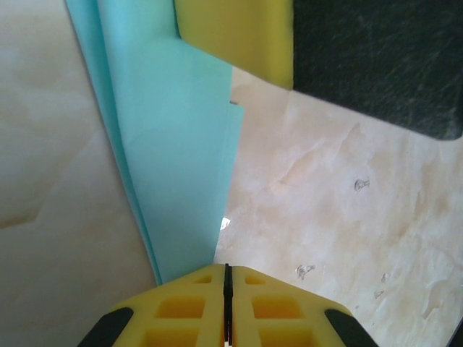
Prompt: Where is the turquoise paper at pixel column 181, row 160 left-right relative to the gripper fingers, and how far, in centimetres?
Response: It comes to 1.4 centimetres left.

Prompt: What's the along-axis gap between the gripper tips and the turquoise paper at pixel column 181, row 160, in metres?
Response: 0.010 metres or so.

